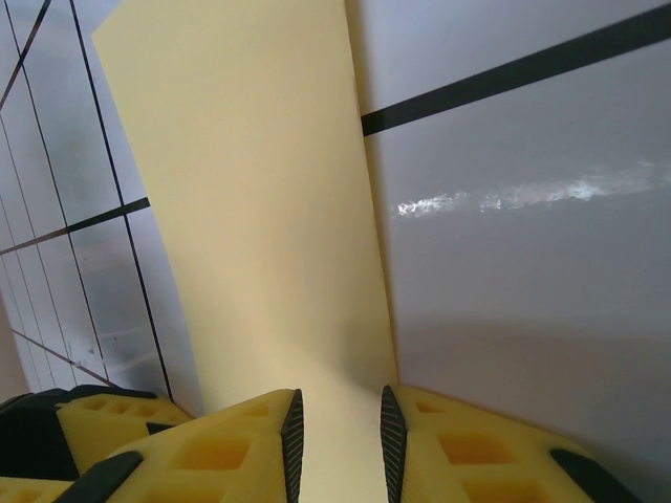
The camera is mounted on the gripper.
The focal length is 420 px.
How far is point (486, 163) from where the picture was taken (m)? Tell me briefly.
That's 0.067 metres.

How far is the paper at pixel (252, 189) from where the picture was taken (m)? Tell me briefly.
That's 0.112 metres.

How far is point (341, 24) from where the picture was taken (m)? Tell me briefly.
That's 0.080 metres.

How far is point (522, 119) from where the picture was taken (m)? Tell me briefly.
That's 0.062 metres.

How far is point (264, 114) from where the picture was taken (m)? Tell me briefly.
That's 0.102 metres.

How far is point (247, 457) from where the picture was taken (m)? Tell me briefly.
That's 0.063 metres.

camera to point (408, 283) distance pls
Report lengths in m. Tell me briefly.
It's roughly 0.084 metres from the lens.

